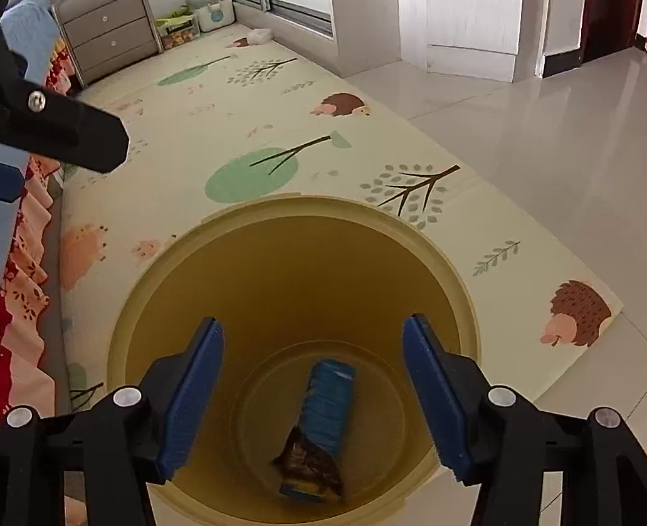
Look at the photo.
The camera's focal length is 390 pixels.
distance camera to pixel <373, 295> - 396 millimeters
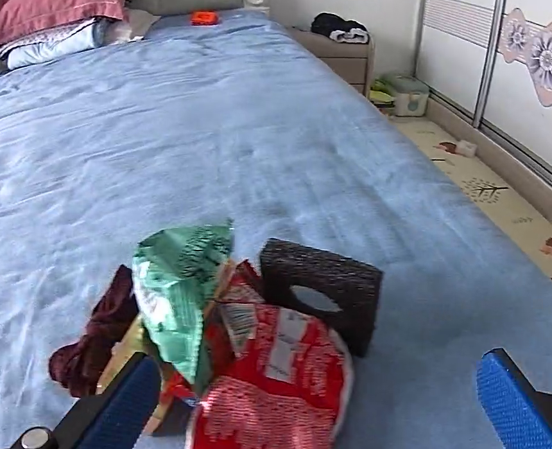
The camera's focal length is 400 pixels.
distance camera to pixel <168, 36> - 1222 millimeters
